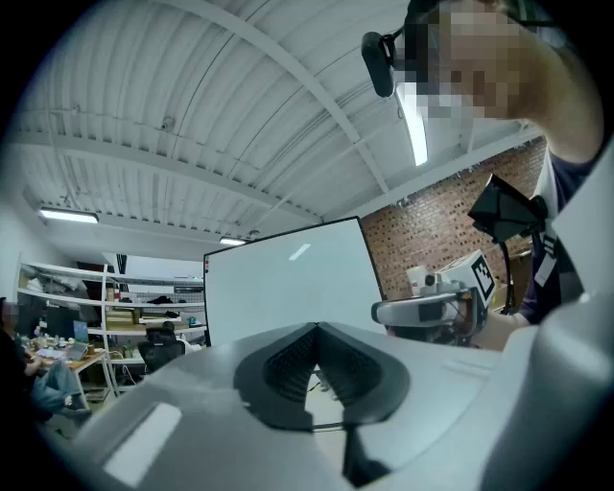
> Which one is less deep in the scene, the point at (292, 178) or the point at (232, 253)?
The point at (232, 253).
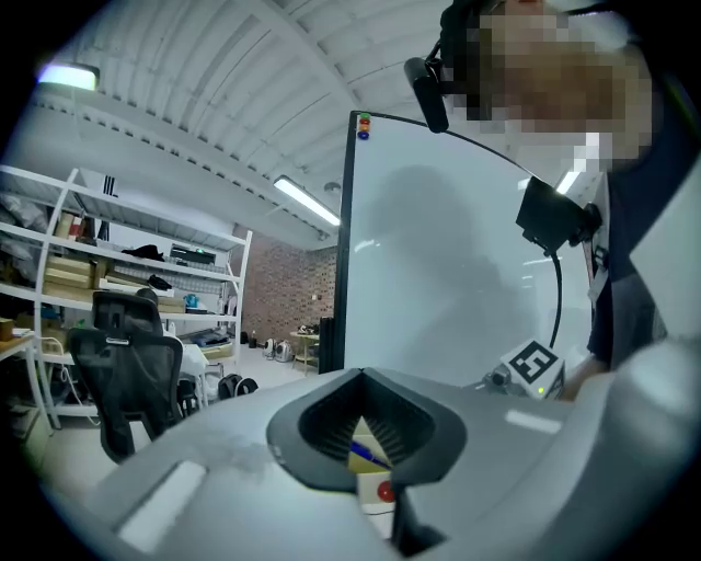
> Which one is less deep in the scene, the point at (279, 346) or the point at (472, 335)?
The point at (472, 335).
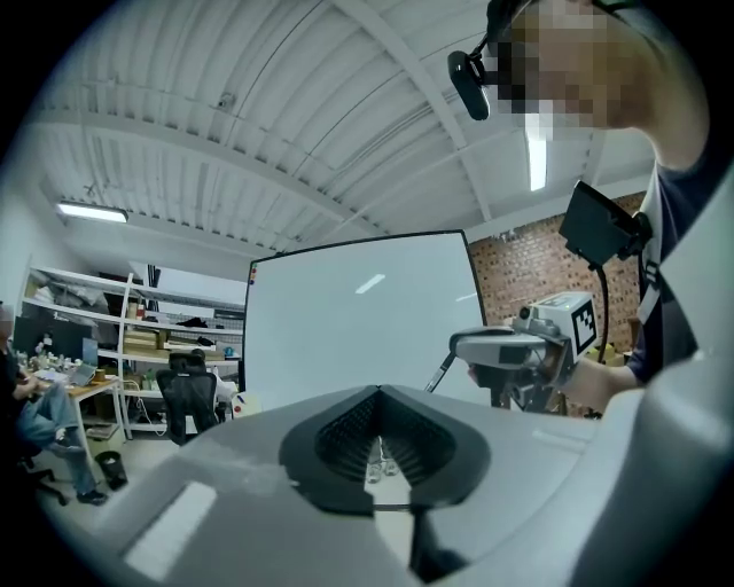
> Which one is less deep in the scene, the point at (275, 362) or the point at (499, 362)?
The point at (499, 362).
